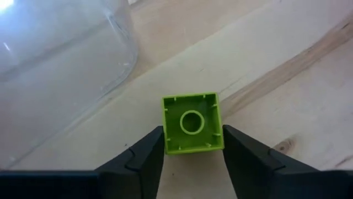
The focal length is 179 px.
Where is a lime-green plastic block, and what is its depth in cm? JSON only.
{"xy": [192, 123], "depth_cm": 10.3}
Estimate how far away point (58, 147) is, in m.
0.12
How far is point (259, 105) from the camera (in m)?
0.12
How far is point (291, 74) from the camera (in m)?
0.12
